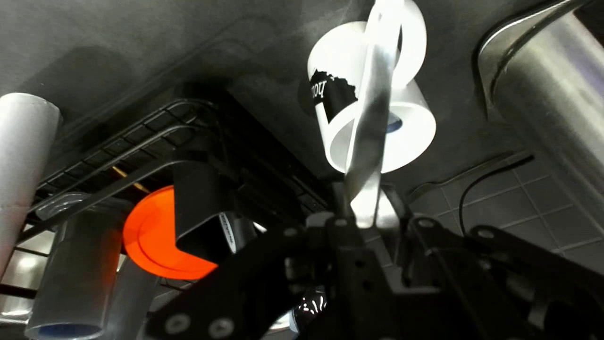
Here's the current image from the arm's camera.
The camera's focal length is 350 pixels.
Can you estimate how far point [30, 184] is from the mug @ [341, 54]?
~282 mm
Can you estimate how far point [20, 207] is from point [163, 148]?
~122 mm
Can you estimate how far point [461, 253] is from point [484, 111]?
~372 mm
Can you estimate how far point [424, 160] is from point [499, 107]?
~128 mm
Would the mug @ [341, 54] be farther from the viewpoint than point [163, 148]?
no
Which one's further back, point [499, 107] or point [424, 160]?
point [424, 160]
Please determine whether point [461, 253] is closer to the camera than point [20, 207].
yes
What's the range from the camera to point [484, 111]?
~416 mm
